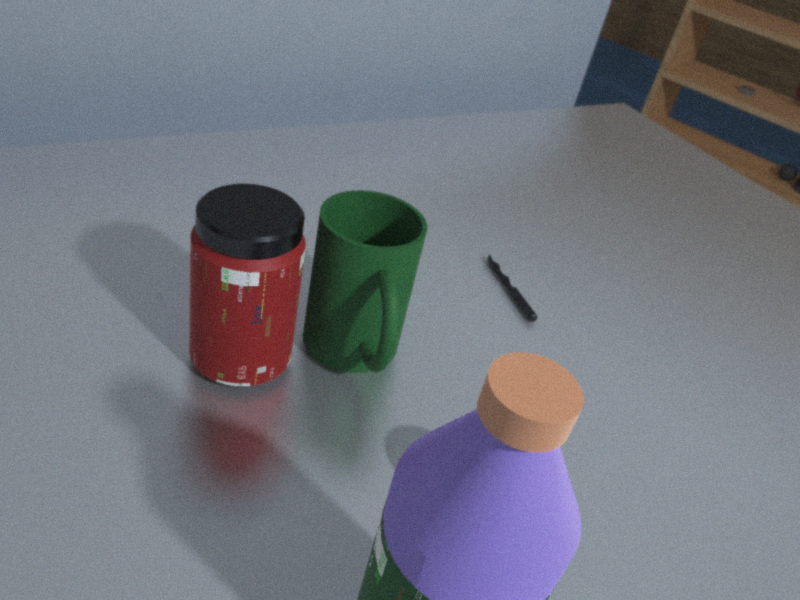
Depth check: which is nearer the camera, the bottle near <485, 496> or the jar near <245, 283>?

bottle

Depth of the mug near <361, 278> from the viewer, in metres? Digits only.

0.423

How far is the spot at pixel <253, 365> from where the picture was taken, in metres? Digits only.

0.426

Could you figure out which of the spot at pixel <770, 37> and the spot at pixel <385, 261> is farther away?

spot at pixel <770, 37>

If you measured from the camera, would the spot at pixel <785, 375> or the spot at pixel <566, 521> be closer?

spot at pixel <566, 521>

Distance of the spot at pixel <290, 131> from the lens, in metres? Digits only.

0.735

